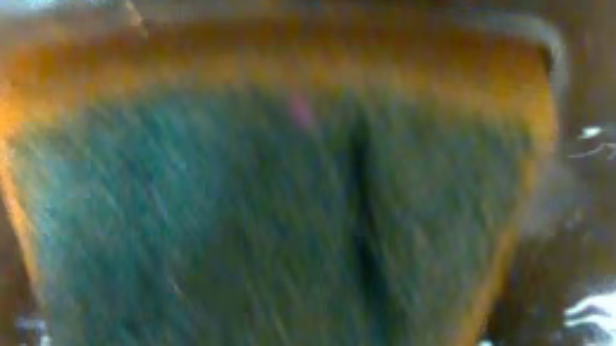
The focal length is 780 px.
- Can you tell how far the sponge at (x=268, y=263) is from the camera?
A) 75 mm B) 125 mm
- A) 75 mm
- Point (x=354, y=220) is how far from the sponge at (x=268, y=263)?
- 9 mm.
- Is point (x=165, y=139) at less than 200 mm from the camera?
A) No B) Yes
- B) Yes
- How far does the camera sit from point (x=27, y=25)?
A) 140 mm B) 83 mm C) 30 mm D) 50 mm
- B) 83 mm
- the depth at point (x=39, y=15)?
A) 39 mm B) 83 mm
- B) 83 mm
